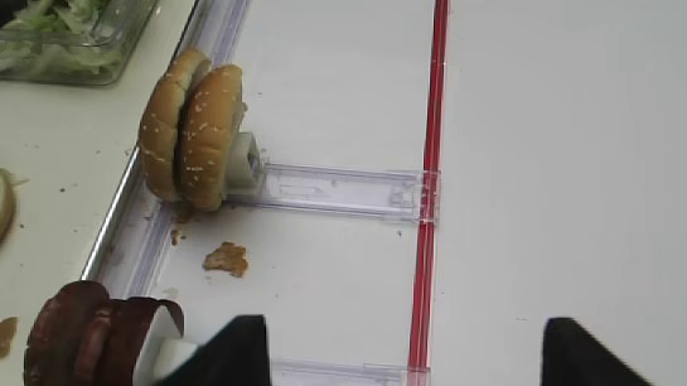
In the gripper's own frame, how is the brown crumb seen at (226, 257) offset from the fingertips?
Left: 107 millimeters; down: 105 millimeters; forward: 228 millimeters.
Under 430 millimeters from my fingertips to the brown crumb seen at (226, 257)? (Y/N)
Y.
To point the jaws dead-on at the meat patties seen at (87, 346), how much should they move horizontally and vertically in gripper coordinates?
Left: 142 millimeters; down: 97 millimeters.
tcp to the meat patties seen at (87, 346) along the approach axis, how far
130 millimeters.
